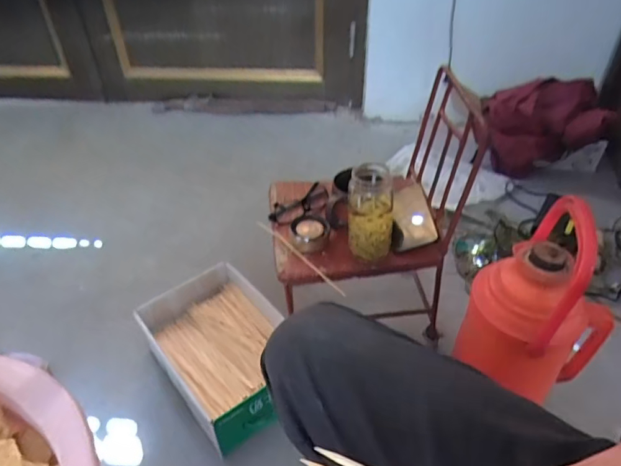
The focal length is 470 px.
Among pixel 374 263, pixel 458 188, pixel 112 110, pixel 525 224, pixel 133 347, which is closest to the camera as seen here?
pixel 374 263

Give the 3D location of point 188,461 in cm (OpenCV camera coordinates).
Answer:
(-19.3, 36.3, 74.5)

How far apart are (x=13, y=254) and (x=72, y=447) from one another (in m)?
0.926

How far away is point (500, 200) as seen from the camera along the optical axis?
1.320 m

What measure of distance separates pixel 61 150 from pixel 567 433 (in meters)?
1.378

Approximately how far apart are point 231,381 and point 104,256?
48.3cm

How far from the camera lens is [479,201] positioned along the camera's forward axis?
1.293m

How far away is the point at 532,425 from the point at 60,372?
808 millimetres

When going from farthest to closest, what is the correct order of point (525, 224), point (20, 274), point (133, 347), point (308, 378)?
point (525, 224)
point (20, 274)
point (133, 347)
point (308, 378)

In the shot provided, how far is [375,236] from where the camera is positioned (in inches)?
28.57

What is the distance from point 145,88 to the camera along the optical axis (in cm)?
148.2

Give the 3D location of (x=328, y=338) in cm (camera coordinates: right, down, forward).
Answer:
(1.6, 9.4, 41.9)

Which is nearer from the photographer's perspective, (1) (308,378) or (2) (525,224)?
(1) (308,378)

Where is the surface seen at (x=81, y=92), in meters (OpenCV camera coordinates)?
(-0.728, -0.445, 1.492)

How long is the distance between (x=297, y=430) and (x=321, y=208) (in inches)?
18.95

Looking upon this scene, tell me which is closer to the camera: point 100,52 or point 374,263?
point 374,263

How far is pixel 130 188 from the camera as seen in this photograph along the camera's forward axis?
4.200ft

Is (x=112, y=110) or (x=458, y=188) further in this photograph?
(x=112, y=110)

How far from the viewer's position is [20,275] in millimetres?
1038

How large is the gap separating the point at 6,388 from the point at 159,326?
0.505 meters

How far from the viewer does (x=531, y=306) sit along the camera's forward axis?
0.603 m

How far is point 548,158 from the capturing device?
138.9 cm

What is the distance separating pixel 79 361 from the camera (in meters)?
0.875
